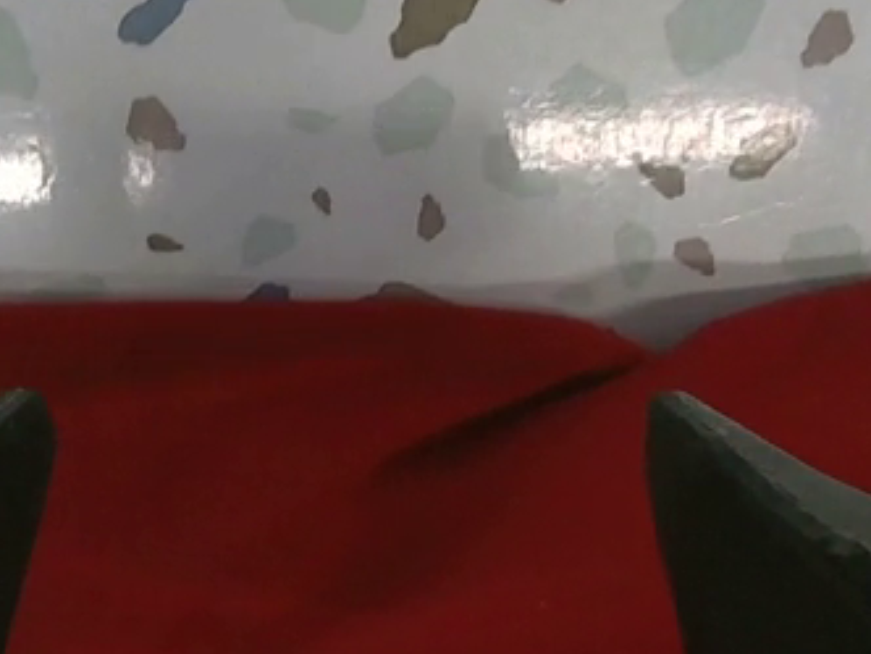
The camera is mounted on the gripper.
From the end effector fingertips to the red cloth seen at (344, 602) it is 0.076 meters.
